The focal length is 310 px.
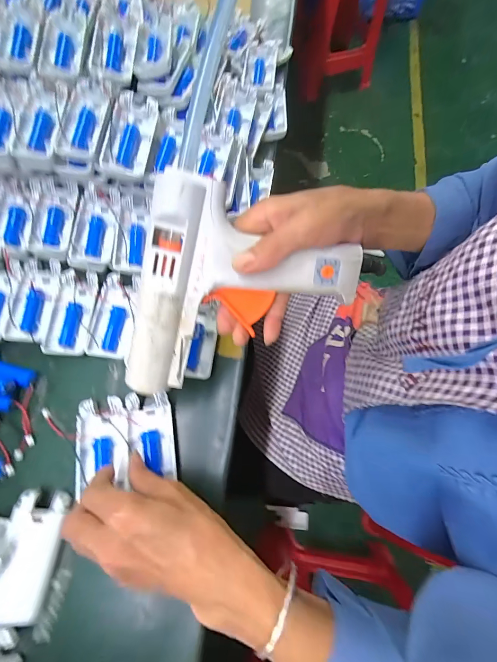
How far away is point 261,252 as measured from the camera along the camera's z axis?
0.215 metres

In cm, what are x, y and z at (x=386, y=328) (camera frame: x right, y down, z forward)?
(14.1, -0.3, 31.3)

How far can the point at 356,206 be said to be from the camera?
22.7 cm

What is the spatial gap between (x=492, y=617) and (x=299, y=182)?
1376mm

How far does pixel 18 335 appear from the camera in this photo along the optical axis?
0.323m

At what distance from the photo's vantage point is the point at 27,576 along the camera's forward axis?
0.254 metres

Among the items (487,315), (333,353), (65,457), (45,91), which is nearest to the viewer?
(487,315)

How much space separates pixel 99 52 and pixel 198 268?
12.66 inches

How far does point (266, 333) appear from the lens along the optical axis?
25.0 centimetres

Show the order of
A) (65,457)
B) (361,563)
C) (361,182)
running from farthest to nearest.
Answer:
(361,182) > (361,563) > (65,457)

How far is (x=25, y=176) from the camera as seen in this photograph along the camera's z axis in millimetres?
358

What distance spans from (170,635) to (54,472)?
0.610 feet

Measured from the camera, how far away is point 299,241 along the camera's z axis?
0.216m

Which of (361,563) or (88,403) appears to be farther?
(361,563)

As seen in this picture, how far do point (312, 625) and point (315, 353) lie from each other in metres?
0.363

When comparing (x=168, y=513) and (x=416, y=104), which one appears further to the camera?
(x=416, y=104)

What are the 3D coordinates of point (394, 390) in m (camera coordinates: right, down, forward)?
(0.128, 0.053, 0.270)

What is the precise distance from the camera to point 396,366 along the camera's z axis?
11.61 inches

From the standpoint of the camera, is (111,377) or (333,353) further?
(333,353)

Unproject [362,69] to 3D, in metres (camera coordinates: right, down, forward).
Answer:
(0.517, -1.187, 1.395)

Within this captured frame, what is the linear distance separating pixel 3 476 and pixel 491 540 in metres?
0.402

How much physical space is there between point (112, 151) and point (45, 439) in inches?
11.93

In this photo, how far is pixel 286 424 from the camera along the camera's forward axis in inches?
19.07
